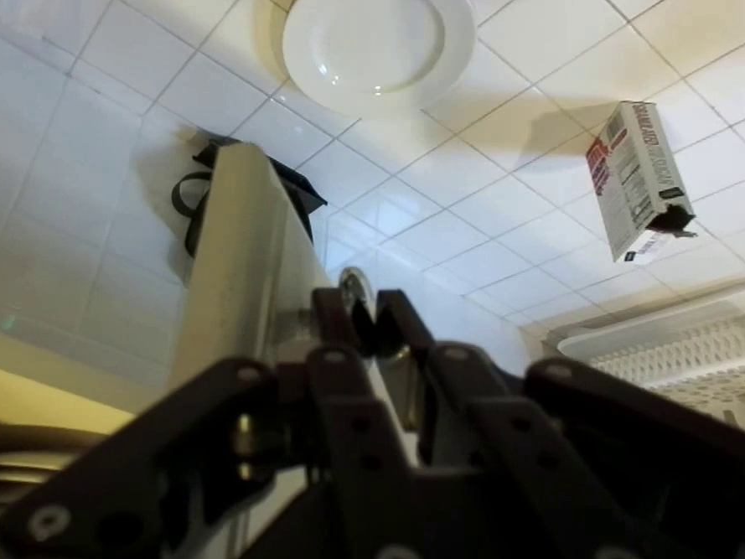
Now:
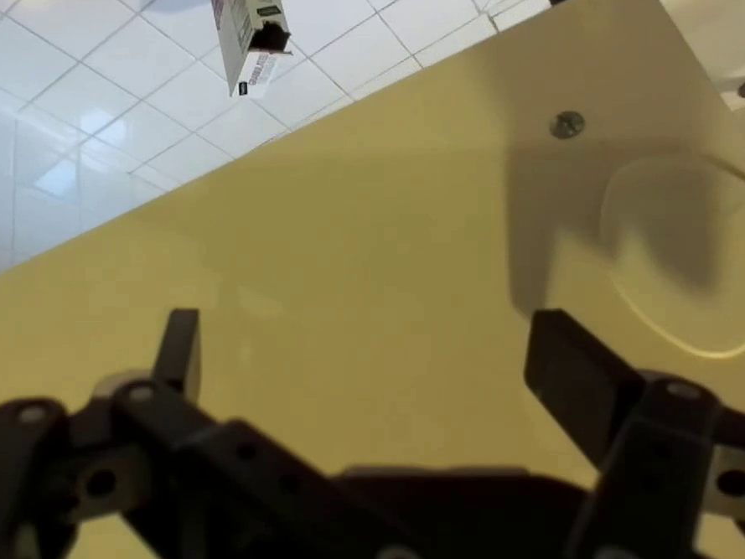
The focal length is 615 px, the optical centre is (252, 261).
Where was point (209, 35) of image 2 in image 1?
[577, 190]
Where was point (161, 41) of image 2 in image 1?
[525, 194]
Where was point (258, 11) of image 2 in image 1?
[660, 193]
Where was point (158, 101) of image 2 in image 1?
[508, 240]
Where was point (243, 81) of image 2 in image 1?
[632, 251]
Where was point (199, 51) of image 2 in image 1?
[561, 202]
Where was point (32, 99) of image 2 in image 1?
[394, 235]
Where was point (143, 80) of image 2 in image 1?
[499, 223]
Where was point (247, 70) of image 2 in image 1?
[639, 243]
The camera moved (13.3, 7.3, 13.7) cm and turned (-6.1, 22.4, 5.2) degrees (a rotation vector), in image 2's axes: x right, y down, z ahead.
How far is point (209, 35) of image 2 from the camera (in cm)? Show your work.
In image 1: (577, 190)
Lens distortion: small
Without the rotation = (577, 190) rotated by (6.1, -22.4, -5.2) degrees = (304, 117)
Disparity in x = 304 - 209 = 95 px
Pixels from centre = 304 - 252 = 52 px
Depth = (focal length * move right - pixels from centre * move ahead) / disparity = (615 * 13.3 - 52 * 13.7) / 95 = (8179.5 - 712.4) / 95 = 7467.1 / 95 = 78.6 cm
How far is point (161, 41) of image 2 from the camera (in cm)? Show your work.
In image 1: (525, 194)
Lens distortion: small
Without the rotation = (525, 194) rotated by (6.1, -22.4, -5.2) degrees = (262, 122)
Disparity in x = 262 - 161 = 101 px
Pixels from centre = 262 - 252 = 10 px
Depth = (focal length * move right - pixels from centre * move ahead) / disparity = (615 * 13.3 - 10 * 13.7) / 101 = (8179.5 - 137) / 101 = 8042.5 / 101 = 79.6 cm
